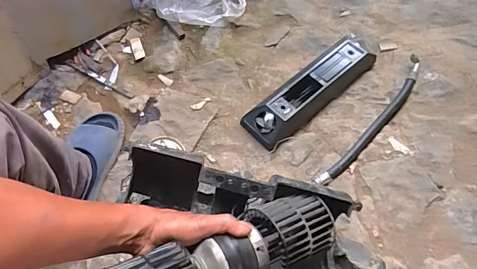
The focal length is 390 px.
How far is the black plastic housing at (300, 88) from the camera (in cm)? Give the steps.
Opposite edges: (253, 138), (367, 48)
Real size ≈ 35.2 cm
Size in pixels = √((367 - 253)² + (138 - 48)²) = 145 px
Distance from the camera = focal length · real size / size in pixels = 390 · 35.2 / 145 = 94.7 cm
